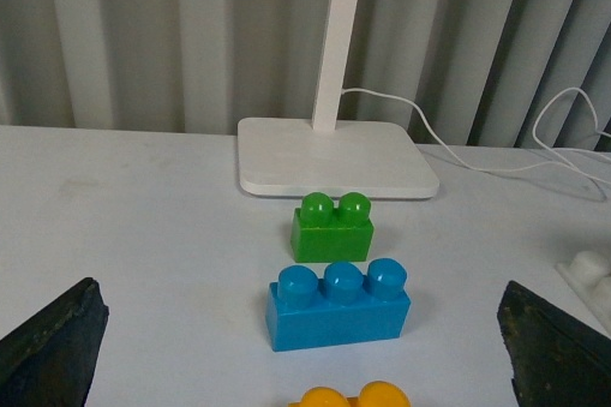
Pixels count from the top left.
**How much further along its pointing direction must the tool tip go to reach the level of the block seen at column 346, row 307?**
Estimated 16.7cm.

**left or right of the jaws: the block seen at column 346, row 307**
It's right for the block seen at column 346, row 307.

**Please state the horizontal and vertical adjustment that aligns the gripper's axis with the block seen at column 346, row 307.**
Move the gripper 5.4cm to the right and 15.3cm down.

